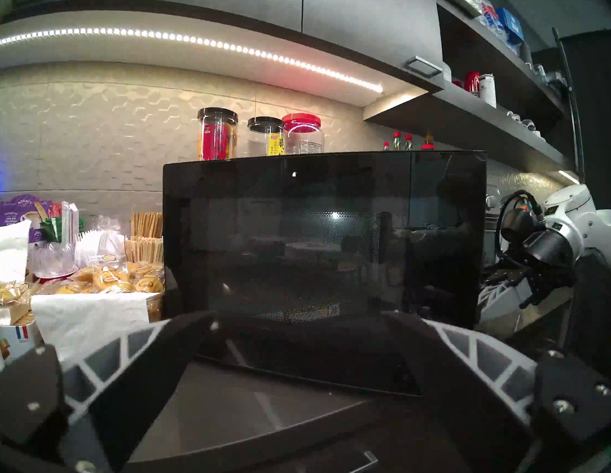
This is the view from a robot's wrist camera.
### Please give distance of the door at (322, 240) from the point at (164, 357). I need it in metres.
It's about 0.249 metres.

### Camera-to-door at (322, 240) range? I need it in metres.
It's 0.321 metres away.

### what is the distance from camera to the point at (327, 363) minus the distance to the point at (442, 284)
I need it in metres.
The point at (327, 363) is farther by 0.050 metres.

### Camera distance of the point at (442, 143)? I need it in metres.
Depth: 1.252 metres.

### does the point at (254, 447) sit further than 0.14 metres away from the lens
Yes.

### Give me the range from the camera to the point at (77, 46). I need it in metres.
Around 0.511 metres.

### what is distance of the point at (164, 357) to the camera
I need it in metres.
I'd estimate 0.084 metres.

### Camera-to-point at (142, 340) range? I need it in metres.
0.081 metres or so.

